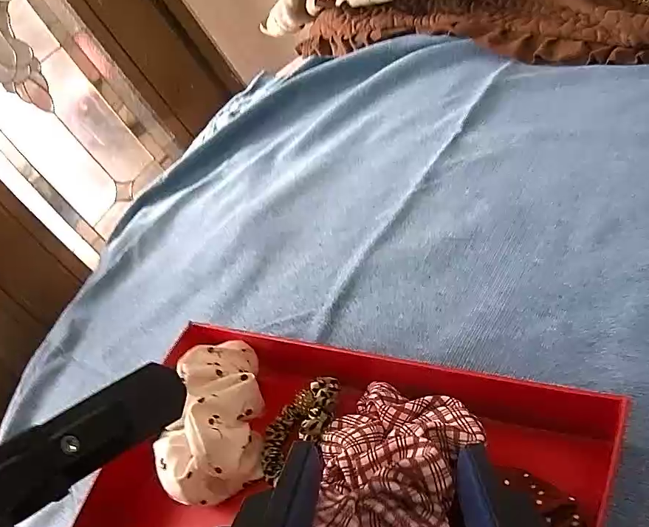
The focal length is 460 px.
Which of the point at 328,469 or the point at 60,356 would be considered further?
the point at 60,356

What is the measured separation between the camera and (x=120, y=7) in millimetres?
871

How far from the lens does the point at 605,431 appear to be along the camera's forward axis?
0.129 metres

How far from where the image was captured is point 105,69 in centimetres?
88.4

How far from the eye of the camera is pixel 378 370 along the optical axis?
18.0 centimetres

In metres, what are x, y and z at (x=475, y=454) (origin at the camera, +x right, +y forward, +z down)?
(0.037, 0.099, 0.046)

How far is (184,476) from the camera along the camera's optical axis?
0.191 metres

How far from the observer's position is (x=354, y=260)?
28.7 cm

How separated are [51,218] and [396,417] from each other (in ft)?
3.075

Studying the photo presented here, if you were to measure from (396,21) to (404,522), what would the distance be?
1.842 ft

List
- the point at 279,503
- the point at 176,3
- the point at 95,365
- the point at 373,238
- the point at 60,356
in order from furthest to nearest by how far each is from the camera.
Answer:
the point at 176,3 → the point at 60,356 → the point at 95,365 → the point at 373,238 → the point at 279,503

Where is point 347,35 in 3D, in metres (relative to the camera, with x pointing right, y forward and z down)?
(0.022, 0.577, -0.320)

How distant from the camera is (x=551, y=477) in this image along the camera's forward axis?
13.7 centimetres

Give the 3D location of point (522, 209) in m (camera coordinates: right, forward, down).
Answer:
(0.114, 0.247, -0.035)

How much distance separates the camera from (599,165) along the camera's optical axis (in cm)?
24.1

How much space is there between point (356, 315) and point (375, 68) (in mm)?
340

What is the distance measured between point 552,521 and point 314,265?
0.227 m

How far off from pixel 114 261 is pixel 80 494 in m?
0.315

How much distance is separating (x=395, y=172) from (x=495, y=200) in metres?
0.097

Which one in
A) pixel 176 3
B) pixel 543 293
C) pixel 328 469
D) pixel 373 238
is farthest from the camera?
pixel 176 3

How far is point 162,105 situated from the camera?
998 mm

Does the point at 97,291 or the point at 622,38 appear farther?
the point at 97,291

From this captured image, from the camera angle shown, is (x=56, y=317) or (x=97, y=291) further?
(x=56, y=317)
